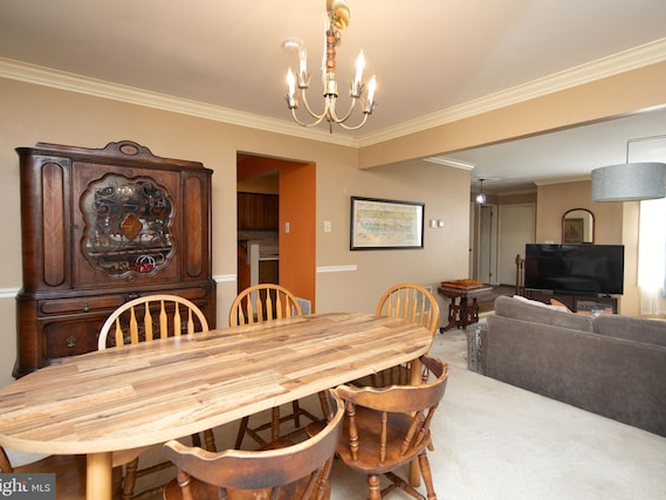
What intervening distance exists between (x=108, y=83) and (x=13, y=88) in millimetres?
560

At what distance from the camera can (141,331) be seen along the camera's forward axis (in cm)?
258

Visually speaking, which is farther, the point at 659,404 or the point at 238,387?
the point at 659,404

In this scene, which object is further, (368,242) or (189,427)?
(368,242)

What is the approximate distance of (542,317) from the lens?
8.75ft

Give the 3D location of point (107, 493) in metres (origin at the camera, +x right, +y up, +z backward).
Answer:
(-0.64, -0.69, -1.03)

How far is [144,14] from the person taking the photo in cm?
188

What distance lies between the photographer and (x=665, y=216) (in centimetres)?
527

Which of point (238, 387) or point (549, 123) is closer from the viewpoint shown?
point (238, 387)

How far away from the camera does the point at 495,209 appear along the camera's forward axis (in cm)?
832

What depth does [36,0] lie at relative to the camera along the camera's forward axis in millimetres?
1807

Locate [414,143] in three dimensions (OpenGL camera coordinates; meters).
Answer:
(0.84, 1.08, -3.51)

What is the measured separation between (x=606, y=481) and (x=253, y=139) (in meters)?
3.61

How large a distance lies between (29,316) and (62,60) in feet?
5.54

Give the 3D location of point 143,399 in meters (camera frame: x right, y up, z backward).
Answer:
(-0.59, -0.47, -1.12)

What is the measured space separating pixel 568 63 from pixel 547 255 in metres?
4.10

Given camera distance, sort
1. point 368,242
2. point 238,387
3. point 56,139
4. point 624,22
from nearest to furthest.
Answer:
1. point 238,387
2. point 624,22
3. point 56,139
4. point 368,242

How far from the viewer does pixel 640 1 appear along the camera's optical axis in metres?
1.62

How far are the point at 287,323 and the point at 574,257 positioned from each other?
5244mm

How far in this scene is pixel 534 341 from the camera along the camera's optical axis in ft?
8.73

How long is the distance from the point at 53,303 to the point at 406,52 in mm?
2751

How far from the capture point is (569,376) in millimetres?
2493

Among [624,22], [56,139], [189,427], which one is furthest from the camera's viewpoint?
[56,139]
